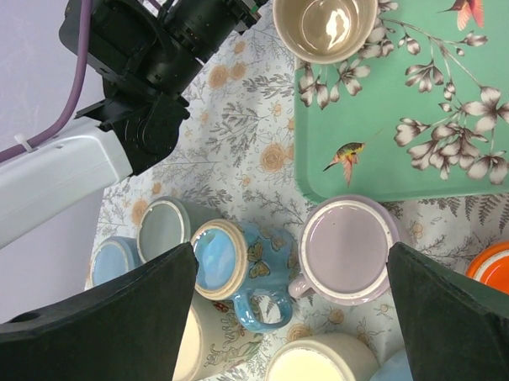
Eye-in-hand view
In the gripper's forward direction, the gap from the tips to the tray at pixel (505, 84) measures 24 centimeters.
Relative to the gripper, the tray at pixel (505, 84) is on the right.
